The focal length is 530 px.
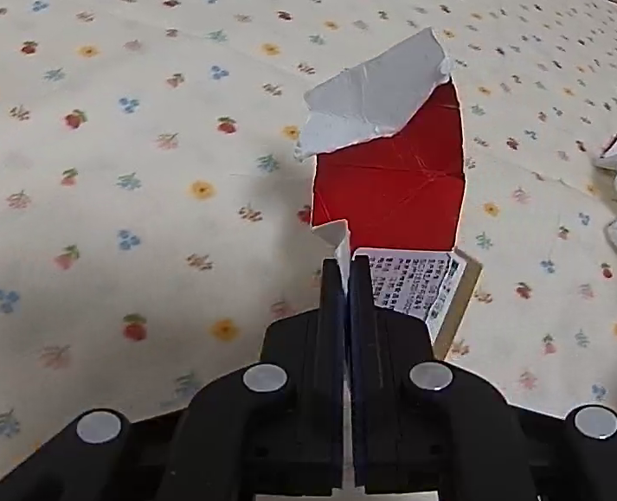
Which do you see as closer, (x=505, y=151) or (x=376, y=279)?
(x=376, y=279)

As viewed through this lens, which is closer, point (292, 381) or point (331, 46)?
point (292, 381)

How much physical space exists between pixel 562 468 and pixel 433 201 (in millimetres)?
71

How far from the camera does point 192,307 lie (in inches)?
6.08

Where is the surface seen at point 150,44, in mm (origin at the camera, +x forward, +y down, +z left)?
(205, -84, 68)

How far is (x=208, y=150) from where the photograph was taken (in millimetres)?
187

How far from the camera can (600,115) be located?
30.2 cm

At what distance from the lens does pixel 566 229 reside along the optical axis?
0.227 metres

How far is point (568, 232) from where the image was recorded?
22.7 cm

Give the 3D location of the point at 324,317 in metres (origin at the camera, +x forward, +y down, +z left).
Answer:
(0.102, 0.013, -0.003)

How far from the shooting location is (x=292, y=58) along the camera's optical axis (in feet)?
0.755

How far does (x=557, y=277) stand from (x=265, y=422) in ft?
0.560

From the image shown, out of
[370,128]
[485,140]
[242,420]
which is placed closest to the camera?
[242,420]

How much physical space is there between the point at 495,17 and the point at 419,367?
12.74 inches

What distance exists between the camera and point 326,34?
250 mm

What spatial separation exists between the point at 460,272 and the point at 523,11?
0.299 metres

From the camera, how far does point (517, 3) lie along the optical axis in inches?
14.31

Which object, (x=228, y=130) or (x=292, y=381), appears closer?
(x=292, y=381)

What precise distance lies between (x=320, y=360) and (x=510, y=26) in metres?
0.326

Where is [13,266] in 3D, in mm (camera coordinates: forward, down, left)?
(140, 8, 86)

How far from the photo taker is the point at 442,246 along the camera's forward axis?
128 millimetres

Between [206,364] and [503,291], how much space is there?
115 millimetres

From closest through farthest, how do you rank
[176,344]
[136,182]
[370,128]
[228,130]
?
[370,128] < [176,344] < [136,182] < [228,130]
